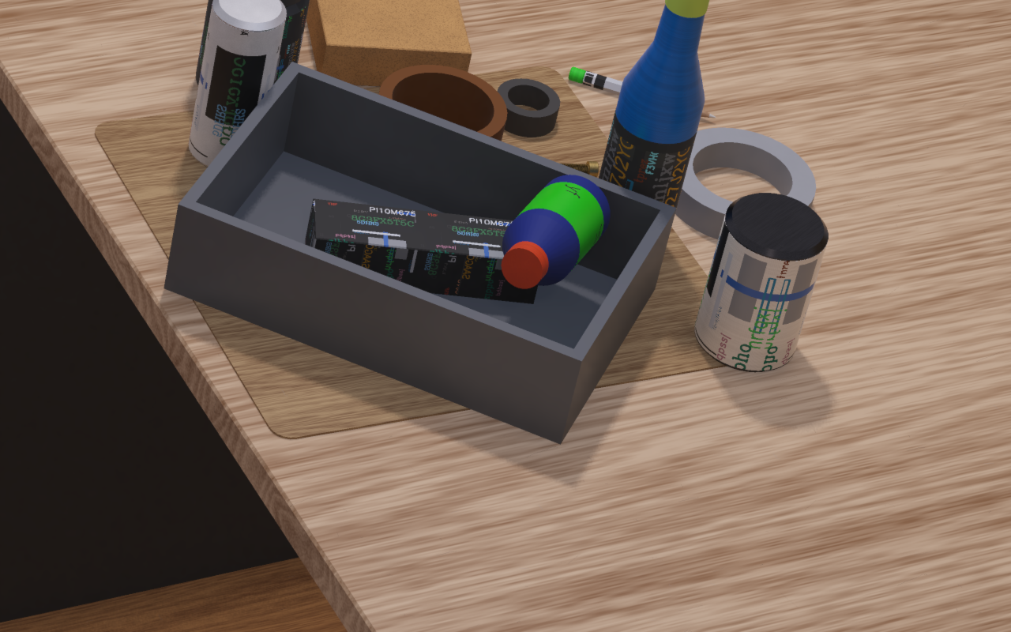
depth to the box at x=419, y=247 (meters): 2.90
the bottle at x=659, y=109 depth value (meters): 2.91
distance the can at x=234, y=70 to the box at x=419, y=247 (meters): 0.18
the spot at pixel x=1000, y=607 camera range (meters): 2.78
distance camera to the can at x=234, y=70 (meters): 2.93
the spot at pixel x=566, y=314 depth (meters): 2.94
the spot at pixel x=481, y=494 distance to camera (meters): 2.78
the spot at pixel x=393, y=5 z-depth (meters): 3.13
